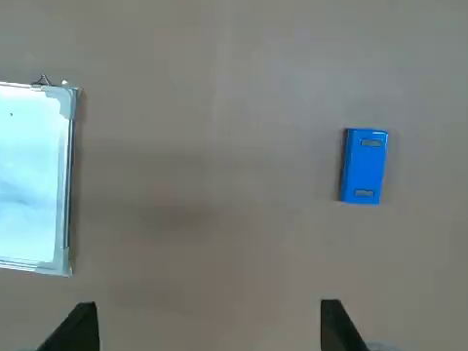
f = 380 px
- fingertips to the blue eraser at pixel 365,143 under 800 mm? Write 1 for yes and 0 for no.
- 1
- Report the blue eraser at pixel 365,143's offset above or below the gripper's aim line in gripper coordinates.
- up: 48 mm
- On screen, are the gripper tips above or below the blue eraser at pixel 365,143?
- below
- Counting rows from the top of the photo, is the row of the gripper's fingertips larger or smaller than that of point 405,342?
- smaller
